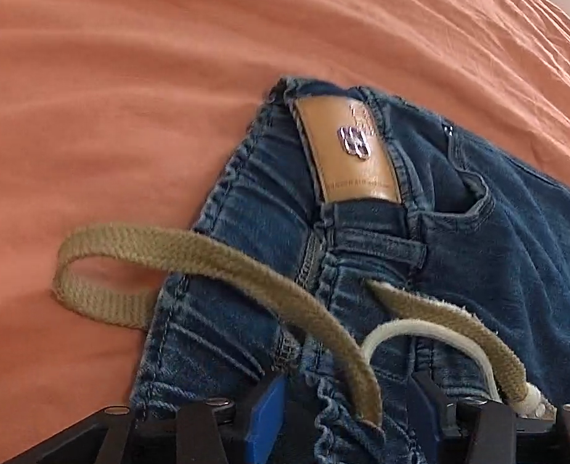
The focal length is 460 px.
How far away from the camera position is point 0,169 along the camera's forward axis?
0.563 feet

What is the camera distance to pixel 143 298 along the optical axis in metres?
0.166

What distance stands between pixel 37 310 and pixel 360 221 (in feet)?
0.518

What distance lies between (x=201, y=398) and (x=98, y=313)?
4.8 cm

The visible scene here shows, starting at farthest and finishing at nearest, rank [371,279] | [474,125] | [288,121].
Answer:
[474,125], [288,121], [371,279]

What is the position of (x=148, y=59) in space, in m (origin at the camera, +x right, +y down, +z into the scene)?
(-0.080, -0.099, 0.245)

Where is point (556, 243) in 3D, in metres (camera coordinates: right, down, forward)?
(0.214, 0.006, 0.319)

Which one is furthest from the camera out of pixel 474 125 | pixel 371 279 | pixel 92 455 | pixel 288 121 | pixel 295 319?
pixel 474 125

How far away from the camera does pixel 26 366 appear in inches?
5.31

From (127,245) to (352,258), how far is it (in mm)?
104

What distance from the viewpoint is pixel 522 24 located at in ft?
1.976

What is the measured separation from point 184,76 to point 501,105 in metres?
0.281

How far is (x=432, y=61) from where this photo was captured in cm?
36.2

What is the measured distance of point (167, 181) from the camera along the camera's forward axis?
20.1cm

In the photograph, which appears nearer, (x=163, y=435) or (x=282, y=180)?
(x=163, y=435)

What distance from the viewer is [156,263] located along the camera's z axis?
0.570ft

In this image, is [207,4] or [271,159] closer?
[271,159]

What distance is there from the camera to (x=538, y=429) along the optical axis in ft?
0.273

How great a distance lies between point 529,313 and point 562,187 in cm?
16.8

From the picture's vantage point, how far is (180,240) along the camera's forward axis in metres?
0.178

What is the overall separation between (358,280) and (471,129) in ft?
0.672

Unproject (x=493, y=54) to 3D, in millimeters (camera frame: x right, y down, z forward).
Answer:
(233, -211, 464)

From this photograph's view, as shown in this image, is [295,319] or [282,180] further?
[282,180]
